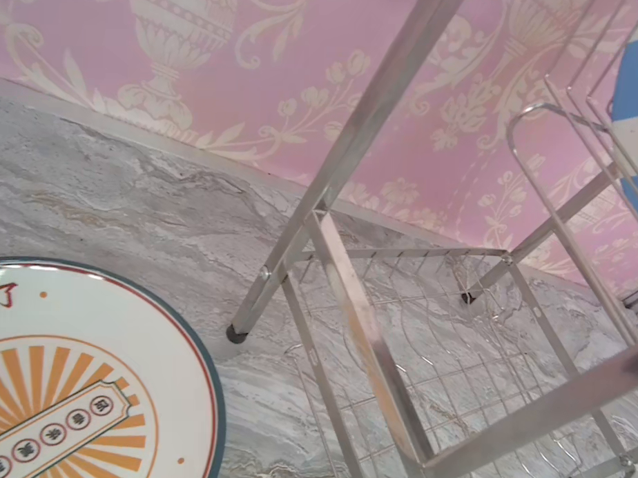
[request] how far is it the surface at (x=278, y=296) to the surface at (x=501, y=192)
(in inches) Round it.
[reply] 14 inches
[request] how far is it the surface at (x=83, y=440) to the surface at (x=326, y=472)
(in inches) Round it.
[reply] 6 inches
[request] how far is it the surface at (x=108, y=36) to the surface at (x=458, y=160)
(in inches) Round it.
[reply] 14 inches
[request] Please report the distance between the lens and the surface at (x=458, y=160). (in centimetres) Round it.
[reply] 56 centimetres
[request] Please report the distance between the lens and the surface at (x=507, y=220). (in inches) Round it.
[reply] 25 inches
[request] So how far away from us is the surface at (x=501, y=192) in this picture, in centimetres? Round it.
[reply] 60 centimetres
